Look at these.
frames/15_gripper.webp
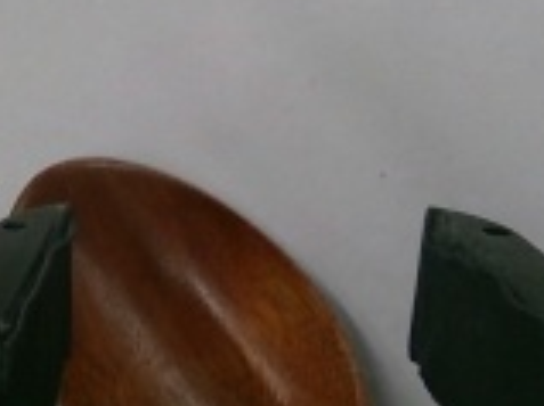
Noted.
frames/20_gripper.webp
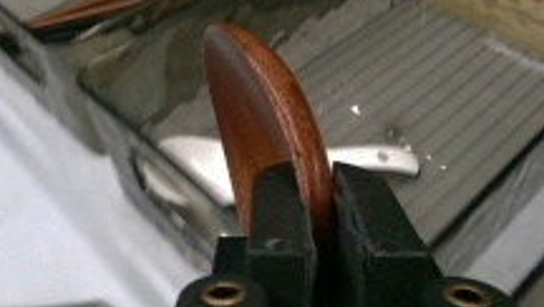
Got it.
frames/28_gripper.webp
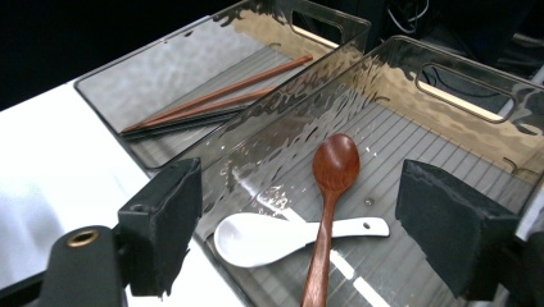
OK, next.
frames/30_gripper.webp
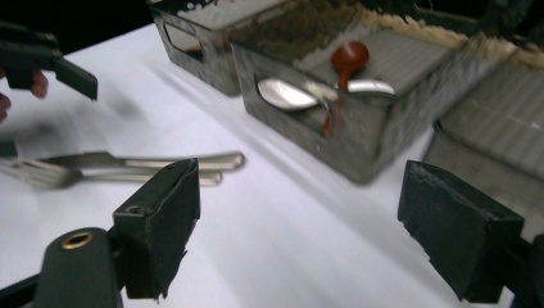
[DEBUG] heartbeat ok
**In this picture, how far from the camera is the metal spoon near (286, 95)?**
273 mm

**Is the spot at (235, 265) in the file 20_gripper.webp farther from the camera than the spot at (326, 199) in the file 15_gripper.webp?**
no

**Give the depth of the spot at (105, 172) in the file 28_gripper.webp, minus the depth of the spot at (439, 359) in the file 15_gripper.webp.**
193 mm

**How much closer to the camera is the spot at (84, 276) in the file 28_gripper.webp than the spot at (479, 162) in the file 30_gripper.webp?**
76 mm

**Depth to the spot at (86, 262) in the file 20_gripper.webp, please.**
252 mm

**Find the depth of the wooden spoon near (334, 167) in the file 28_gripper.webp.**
247 mm

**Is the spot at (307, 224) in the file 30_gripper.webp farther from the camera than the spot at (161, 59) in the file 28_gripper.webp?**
no

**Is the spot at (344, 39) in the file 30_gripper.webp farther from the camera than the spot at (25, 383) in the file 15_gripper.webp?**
yes

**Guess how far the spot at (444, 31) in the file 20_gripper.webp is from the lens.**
357 mm

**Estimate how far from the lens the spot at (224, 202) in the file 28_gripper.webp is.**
238 mm

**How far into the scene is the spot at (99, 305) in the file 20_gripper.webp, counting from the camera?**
232 mm

